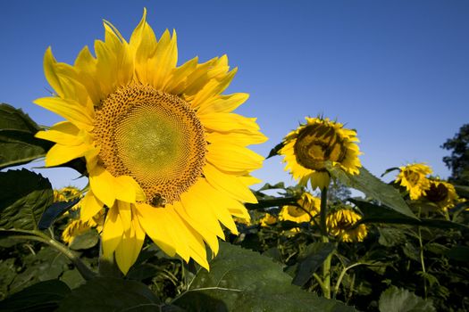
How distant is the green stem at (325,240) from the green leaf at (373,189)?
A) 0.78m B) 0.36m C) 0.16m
B)
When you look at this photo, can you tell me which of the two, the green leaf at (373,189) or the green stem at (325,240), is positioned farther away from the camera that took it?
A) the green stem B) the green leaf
A)
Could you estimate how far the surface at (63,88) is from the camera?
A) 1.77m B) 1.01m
B)
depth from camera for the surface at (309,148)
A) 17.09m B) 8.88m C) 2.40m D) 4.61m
C)
